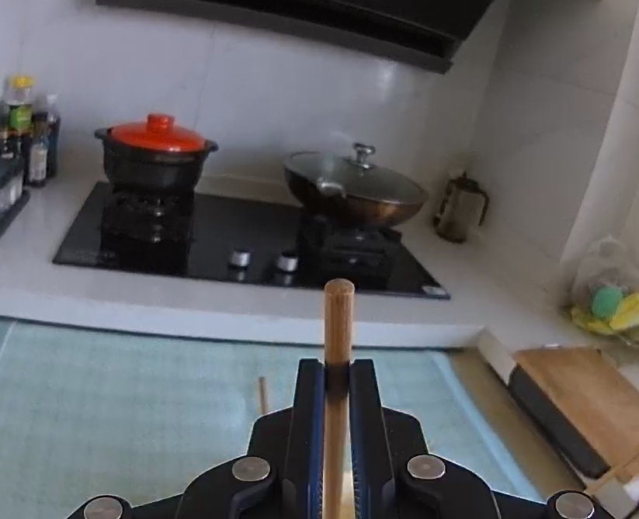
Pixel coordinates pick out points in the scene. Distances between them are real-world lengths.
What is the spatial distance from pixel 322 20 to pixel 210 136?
39.9 centimetres

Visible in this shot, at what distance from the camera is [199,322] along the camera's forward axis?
0.71 m

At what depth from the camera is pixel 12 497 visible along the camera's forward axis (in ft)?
1.26

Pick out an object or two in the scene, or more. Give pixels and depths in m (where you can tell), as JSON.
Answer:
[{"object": "wooden chopstick", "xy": [338, 328]}, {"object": "stove", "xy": [251, 243]}, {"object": "teal mat", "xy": [88, 406], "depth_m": 0.542}]

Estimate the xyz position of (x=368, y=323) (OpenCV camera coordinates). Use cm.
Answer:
(8.1, 10.7, 79.1)

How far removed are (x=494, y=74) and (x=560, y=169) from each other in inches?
16.29

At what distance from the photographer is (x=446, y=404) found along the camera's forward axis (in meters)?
0.72

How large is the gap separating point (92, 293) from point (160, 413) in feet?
0.74

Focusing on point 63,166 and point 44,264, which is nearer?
point 44,264

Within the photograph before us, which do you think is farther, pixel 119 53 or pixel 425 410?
pixel 119 53

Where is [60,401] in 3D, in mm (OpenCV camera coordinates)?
(-332, 182, 531)

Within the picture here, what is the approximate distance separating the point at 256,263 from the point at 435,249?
51.7 centimetres

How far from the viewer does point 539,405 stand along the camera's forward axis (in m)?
0.69

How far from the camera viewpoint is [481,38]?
1.20m

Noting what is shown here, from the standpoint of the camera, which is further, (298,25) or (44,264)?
(298,25)

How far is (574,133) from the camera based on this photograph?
0.95 m

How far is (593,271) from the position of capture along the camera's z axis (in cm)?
93.3

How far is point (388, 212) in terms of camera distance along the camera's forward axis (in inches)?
36.84
